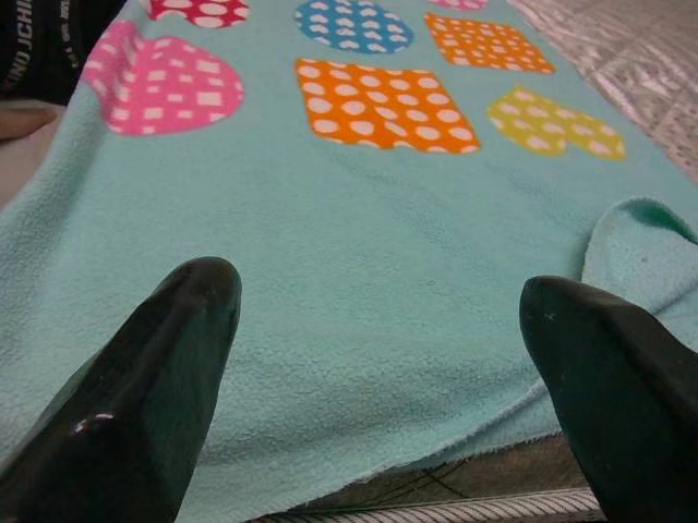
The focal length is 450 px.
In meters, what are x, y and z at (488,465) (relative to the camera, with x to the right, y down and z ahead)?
(0.063, 0.098, 0.210)

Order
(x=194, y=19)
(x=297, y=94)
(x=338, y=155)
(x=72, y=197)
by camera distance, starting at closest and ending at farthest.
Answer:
(x=72, y=197)
(x=338, y=155)
(x=297, y=94)
(x=194, y=19)

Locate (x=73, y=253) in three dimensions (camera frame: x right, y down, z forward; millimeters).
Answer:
(-135, -3, 212)

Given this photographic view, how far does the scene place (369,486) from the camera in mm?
202

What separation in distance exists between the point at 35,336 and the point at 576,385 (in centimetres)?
19.8

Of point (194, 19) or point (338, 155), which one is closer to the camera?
point (338, 155)

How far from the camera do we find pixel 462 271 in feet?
0.833

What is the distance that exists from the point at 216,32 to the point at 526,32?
1.312 ft

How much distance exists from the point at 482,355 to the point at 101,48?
0.323m

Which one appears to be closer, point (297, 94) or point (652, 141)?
point (297, 94)

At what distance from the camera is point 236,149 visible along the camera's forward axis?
291 millimetres

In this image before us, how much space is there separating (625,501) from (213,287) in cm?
7.7

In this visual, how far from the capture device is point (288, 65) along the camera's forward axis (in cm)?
38.6

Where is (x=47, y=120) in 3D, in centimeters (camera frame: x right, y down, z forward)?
(-60.6, -27.3, 87.3)

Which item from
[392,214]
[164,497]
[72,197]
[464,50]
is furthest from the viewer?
[464,50]

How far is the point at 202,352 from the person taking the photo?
3.10 inches

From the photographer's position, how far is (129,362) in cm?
6.2

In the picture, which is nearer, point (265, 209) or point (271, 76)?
point (265, 209)

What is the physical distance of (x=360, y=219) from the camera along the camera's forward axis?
0.268 m

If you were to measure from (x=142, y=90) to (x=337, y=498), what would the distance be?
0.970ft

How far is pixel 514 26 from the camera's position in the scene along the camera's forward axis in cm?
58.2

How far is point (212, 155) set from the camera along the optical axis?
0.929 feet

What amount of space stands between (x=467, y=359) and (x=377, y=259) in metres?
0.074
